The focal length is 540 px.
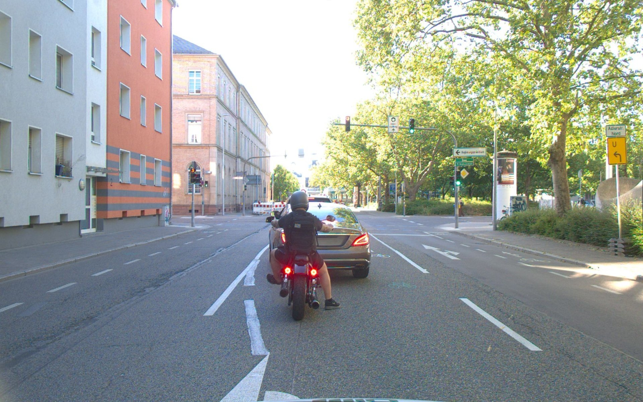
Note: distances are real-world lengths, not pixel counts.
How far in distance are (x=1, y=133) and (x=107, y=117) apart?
706 centimetres

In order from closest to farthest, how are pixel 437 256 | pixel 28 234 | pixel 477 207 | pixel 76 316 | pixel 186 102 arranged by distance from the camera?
pixel 76 316 → pixel 437 256 → pixel 28 234 → pixel 186 102 → pixel 477 207

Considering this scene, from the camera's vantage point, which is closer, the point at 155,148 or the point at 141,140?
the point at 141,140

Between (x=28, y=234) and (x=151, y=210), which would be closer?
(x=28, y=234)

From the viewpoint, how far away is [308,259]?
694 centimetres

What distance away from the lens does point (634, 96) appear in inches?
752

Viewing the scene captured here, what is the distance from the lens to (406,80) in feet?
77.7

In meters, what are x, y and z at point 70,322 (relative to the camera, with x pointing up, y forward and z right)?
(-1.54, 7.00, -3.32)

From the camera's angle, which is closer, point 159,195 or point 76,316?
point 76,316

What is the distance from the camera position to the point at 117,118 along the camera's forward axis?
22846 mm

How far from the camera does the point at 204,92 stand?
48.2 meters

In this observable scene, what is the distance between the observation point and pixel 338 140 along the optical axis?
2954 inches

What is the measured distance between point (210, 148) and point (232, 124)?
9.83 m

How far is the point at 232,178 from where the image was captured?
2249 inches

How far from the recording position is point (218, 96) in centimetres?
4983

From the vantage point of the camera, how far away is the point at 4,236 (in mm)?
14894

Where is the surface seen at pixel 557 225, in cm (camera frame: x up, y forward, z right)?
(-100, 2010, 857)

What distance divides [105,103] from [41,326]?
16677 millimetres

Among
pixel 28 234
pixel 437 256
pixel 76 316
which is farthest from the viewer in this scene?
pixel 28 234

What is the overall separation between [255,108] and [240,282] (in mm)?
66018

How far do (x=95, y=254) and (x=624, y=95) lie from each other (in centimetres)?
1919

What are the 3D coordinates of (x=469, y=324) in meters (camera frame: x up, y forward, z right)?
(-1.51, 6.79, 1.79)

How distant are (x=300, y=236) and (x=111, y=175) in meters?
17.3
